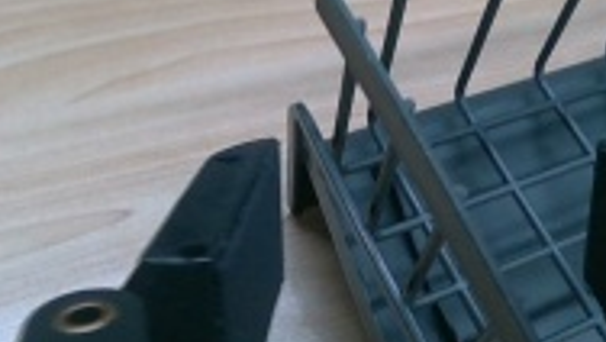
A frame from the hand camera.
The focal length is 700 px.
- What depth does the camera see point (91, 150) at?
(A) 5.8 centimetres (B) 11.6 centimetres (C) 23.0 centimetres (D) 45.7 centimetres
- C
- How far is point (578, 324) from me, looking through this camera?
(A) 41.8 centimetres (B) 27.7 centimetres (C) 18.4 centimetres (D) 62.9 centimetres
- C
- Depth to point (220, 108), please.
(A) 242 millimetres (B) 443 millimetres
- A
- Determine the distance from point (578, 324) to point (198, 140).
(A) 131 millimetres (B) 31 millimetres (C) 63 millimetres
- A
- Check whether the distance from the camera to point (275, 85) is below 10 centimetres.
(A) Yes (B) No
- B
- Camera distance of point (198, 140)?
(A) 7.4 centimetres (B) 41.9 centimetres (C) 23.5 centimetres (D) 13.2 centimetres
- C
